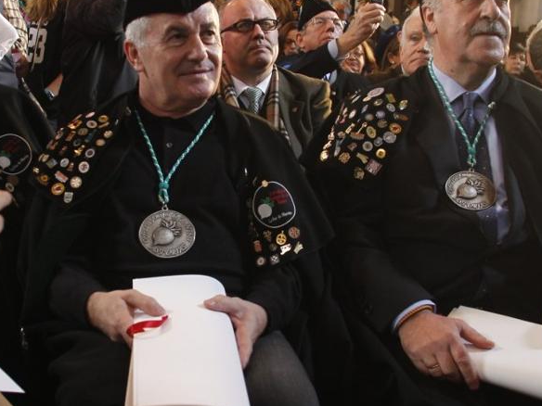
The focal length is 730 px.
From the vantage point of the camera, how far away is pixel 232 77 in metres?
3.55

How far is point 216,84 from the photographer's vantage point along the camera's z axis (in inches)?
90.4

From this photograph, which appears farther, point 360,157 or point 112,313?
point 360,157

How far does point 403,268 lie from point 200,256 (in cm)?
65

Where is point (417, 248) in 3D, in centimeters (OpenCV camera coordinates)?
(46, 14, 233)

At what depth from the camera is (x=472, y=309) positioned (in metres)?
2.17

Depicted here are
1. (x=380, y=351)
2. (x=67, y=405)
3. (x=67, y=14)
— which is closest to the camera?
(x=67, y=405)

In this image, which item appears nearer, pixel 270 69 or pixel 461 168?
pixel 461 168

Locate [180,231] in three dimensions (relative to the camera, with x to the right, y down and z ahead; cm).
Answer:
(-27, 8, 216)

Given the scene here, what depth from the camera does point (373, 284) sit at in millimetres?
2216

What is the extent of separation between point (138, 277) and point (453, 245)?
0.98 metres

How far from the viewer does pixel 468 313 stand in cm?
214

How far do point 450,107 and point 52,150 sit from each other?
1292 mm

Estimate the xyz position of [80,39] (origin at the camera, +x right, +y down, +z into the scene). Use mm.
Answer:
(-911, -782, 3395)

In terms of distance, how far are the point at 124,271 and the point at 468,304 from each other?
105 centimetres

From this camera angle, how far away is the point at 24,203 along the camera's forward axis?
2.36 meters

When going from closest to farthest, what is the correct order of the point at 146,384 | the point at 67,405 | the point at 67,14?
the point at 146,384
the point at 67,405
the point at 67,14

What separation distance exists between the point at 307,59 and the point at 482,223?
223 cm

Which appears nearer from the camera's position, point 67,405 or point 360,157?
point 67,405

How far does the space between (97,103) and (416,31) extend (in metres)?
1.79

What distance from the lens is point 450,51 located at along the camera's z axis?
243cm

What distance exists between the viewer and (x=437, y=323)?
6.69 ft

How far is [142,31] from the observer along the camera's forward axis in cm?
227
